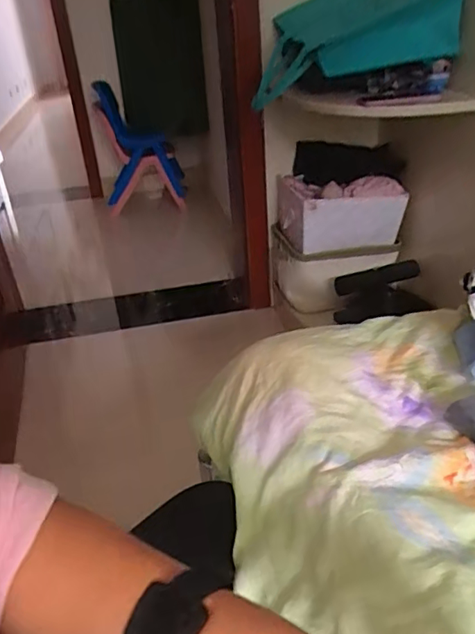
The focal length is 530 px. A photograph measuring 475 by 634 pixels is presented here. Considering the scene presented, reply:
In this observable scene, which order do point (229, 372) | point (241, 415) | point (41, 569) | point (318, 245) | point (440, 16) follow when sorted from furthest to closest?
1. point (318, 245)
2. point (440, 16)
3. point (229, 372)
4. point (241, 415)
5. point (41, 569)

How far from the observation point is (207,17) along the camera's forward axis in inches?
67.53

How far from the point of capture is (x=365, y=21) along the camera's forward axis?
3.450 ft

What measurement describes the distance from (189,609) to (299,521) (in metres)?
0.23

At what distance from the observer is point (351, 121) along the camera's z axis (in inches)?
55.26

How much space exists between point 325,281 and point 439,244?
319 millimetres

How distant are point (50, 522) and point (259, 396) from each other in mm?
337

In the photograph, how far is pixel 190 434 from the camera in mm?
2006

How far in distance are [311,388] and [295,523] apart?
0.16 meters

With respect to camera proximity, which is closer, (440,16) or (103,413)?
(440,16)

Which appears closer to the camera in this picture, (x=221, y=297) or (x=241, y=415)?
(x=241, y=415)

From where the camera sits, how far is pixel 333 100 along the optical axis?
1.24m

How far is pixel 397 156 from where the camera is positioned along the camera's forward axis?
1.55 meters

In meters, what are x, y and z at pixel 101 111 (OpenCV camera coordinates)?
(-0.610, -0.922, 2.416)

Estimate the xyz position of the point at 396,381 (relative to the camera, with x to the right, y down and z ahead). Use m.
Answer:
(0.189, 0.077, 0.635)

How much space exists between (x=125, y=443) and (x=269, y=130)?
4.060ft

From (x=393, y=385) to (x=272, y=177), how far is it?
1124 millimetres

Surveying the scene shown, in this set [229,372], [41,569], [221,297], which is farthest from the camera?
[221,297]

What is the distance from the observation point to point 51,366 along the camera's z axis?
6.032 feet

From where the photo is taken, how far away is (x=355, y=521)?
45.6 cm

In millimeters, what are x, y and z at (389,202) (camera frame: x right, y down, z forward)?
(410, -309, 1443)

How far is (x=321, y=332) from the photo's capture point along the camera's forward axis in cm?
69.6

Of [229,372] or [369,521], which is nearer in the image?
[369,521]
